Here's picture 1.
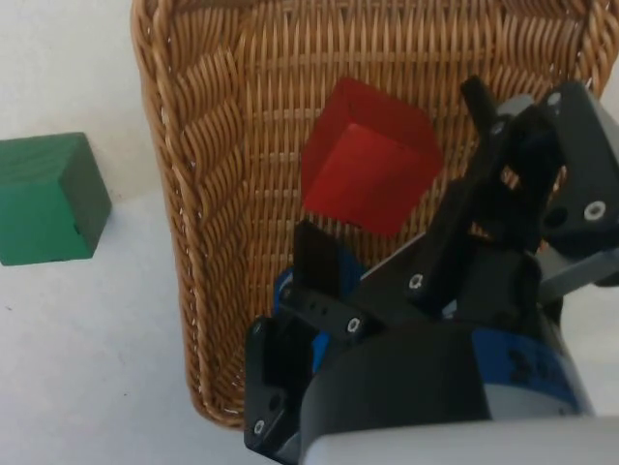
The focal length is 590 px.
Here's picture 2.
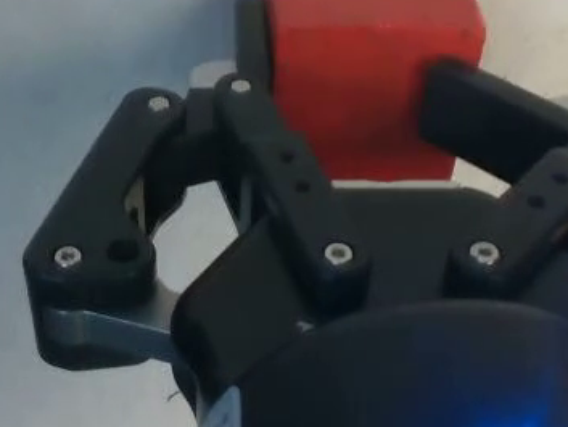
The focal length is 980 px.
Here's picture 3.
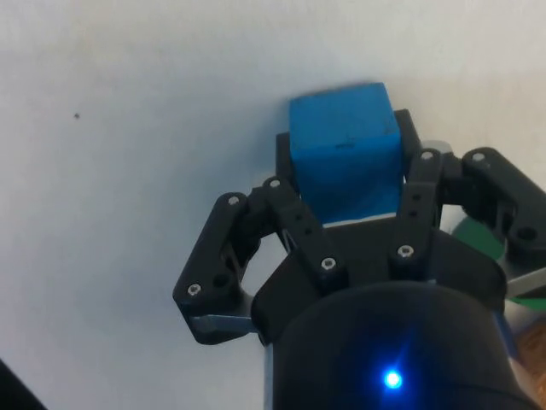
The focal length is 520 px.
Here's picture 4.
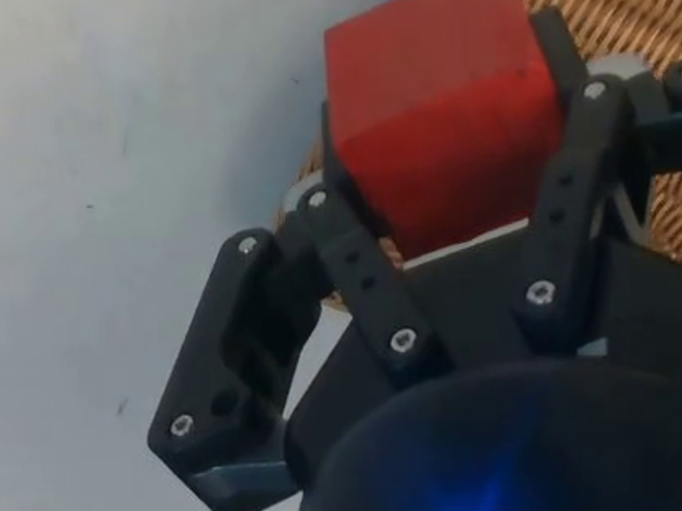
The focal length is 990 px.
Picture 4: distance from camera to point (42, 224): 0.47 m
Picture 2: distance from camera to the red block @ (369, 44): 0.22 m
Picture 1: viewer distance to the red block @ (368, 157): 0.26 m
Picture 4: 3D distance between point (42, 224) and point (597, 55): 0.26 m
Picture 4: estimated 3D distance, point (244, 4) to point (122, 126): 0.08 m
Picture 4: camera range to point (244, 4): 0.40 m
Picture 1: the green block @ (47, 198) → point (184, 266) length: 0.07 m
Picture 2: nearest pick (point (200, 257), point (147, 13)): Point (147, 13)
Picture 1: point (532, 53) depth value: 0.27 m
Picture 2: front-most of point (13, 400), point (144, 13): Point (144, 13)
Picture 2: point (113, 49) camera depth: 0.28 m
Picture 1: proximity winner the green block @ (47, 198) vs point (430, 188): The green block @ (47, 198)
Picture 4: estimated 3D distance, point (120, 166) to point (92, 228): 0.04 m
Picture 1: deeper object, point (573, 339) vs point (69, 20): Point (573, 339)
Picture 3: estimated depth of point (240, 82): 0.27 m
